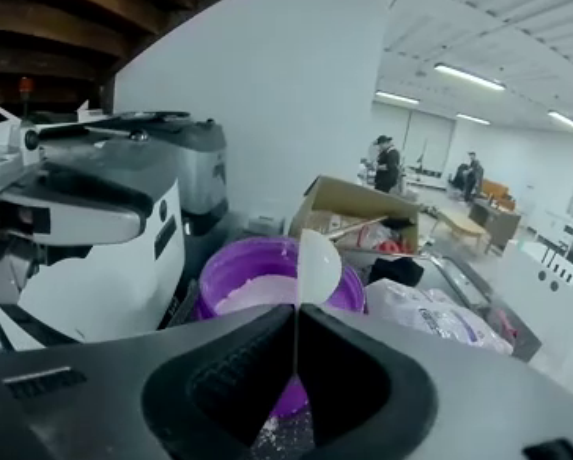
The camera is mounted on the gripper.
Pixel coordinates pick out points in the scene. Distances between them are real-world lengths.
the point at 321,129 to the point at 331,167 straight line:
0.27 m
straight-line distance the point at 95,76 to the point at 310,117:
1.56 m
the point at 408,312 ↔ the point at 262,224 distance:
0.91 m
farther of the point at 408,312 and the point at 277,192:
the point at 277,192
the point at 262,224 range from camera:
1.18 m
distance from camera to the point at 95,76:
1.20 m
depth to the point at 310,117:
1.38 m
